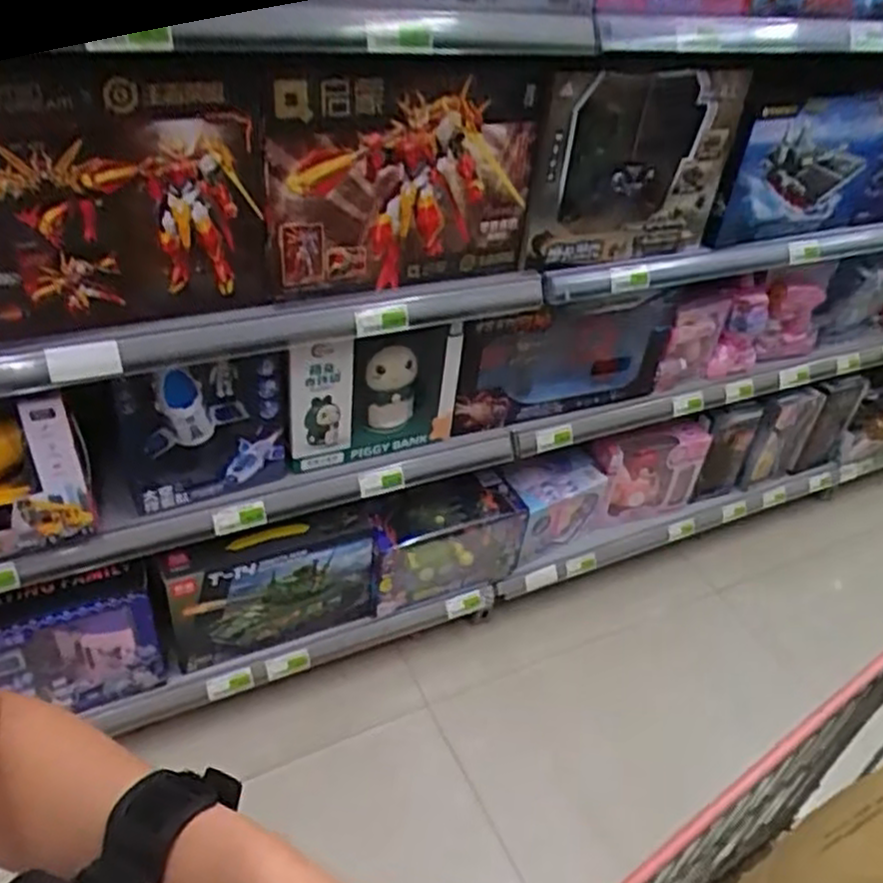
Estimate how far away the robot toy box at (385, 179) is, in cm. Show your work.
Endpoints: (264, 179), (529, 179)
Real size: about 35.5 cm
Size in the image = 529 - 264 = 265 px
Focal length: about 740 px
Distance from the camera = focal length * real size / size in the image = 740 * 35.5 / 265 = 99.1 cm
